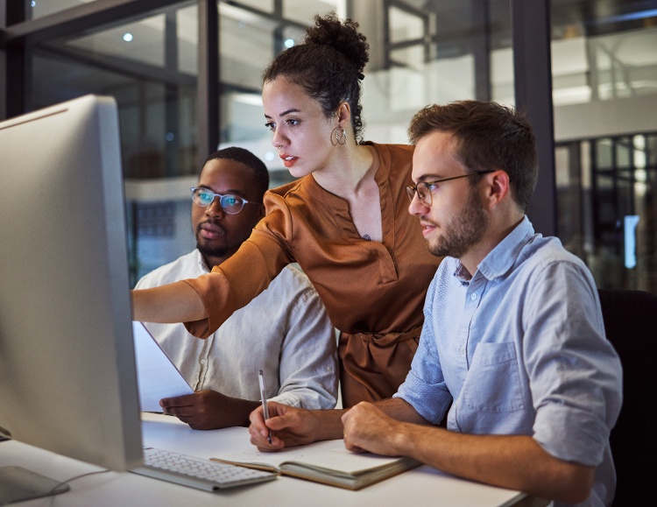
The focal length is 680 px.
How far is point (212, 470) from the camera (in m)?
1.169
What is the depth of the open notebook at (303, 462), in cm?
121.4
